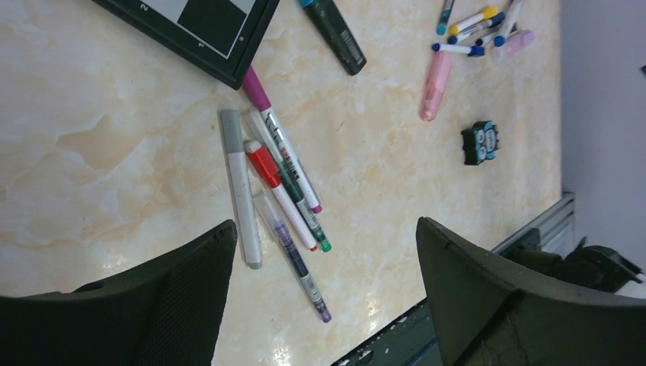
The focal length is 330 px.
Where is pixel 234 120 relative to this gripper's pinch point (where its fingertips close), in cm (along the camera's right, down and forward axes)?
(-6.8, -6.5, 8.8)

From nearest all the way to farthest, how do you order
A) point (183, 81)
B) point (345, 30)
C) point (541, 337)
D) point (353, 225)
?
point (541, 337), point (183, 81), point (345, 30), point (353, 225)

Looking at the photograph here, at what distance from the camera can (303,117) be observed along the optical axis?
28.6 centimetres

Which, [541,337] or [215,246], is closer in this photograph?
[541,337]

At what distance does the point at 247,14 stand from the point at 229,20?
1.5 cm

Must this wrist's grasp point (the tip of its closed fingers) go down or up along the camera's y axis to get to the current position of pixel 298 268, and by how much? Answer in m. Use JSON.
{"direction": "down", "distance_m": 0.054}

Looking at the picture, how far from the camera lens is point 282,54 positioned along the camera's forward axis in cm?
26.8

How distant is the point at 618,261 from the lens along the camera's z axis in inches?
17.44

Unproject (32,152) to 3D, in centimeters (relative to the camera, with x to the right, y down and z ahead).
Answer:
(-16.3, -1.7, 17.9)

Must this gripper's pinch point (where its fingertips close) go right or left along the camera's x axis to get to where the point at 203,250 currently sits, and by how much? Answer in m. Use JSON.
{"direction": "left", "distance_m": 0.040}

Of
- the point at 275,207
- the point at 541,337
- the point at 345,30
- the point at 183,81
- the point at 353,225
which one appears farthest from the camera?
the point at 353,225

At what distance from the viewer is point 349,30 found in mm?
293

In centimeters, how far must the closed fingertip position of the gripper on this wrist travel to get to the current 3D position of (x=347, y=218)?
17.9

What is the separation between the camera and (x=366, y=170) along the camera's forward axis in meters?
0.338

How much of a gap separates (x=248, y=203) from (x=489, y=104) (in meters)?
0.400

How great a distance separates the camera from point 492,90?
1.594ft

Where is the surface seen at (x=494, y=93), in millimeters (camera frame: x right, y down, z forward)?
(250, -134, 491)

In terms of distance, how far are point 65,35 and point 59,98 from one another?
3.6cm

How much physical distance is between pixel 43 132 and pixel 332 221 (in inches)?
8.66

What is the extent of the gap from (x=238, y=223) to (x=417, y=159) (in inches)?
8.94

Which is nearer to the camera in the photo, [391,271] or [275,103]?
[275,103]

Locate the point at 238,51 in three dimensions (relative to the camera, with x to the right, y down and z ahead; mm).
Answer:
(-62, -90, 225)

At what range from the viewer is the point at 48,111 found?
182mm

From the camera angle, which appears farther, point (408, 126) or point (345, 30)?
point (408, 126)

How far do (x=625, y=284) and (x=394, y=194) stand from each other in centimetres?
34.4

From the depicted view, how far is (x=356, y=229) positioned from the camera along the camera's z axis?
334 millimetres

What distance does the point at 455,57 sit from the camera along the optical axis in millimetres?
420
